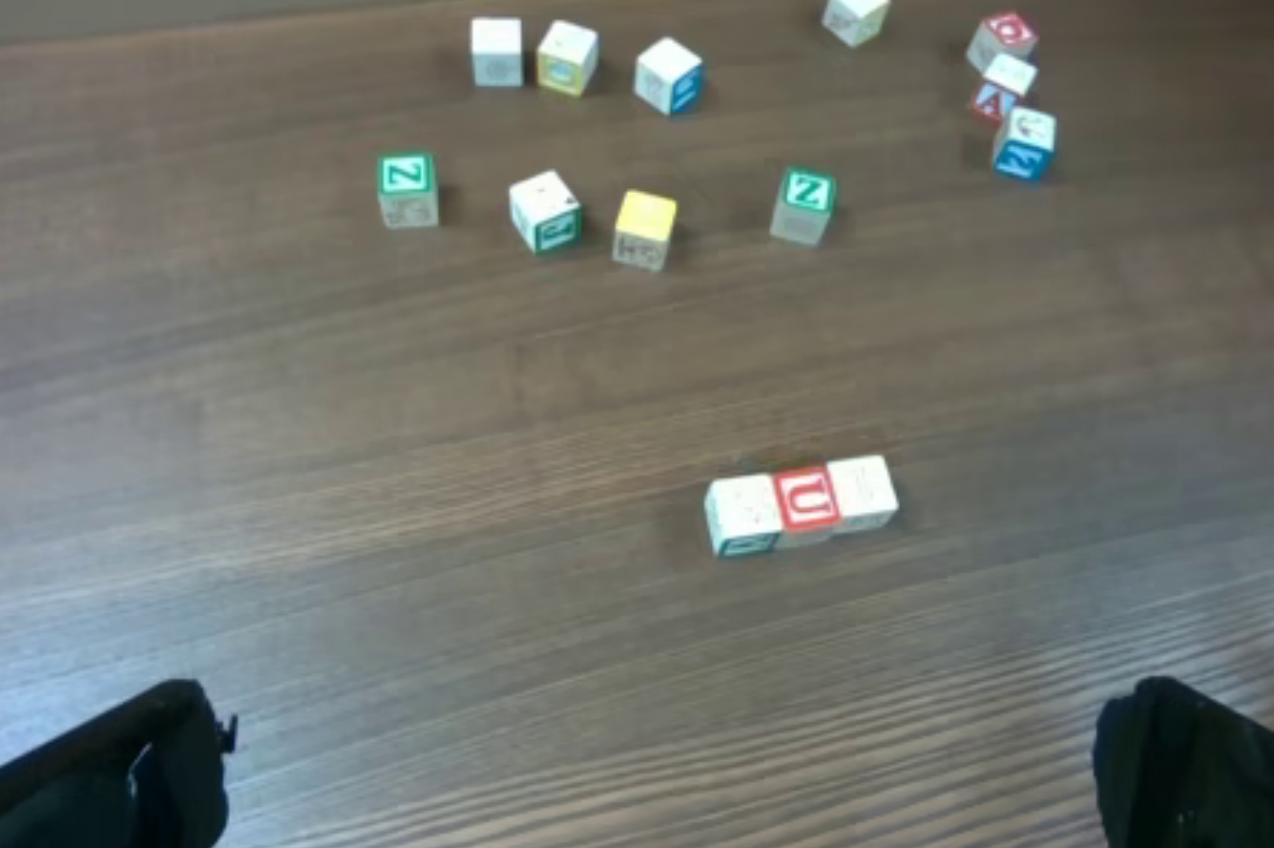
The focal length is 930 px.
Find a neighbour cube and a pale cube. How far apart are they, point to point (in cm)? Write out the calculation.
Neighbour cube: at (548, 213), depth ≈ 52.1 cm
Pale cube: at (668, 70), depth ≈ 58.2 cm
Offset across the image ≈ 12.2 cm
Depth offset = 58.2 − 52.1 = 6.1 cm
Distance = √(offset across the image² + depth offset²) = √(12.2² + 6.1²) = 13.6 cm
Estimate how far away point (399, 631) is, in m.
0.437
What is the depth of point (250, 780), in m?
0.401
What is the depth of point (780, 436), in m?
0.504
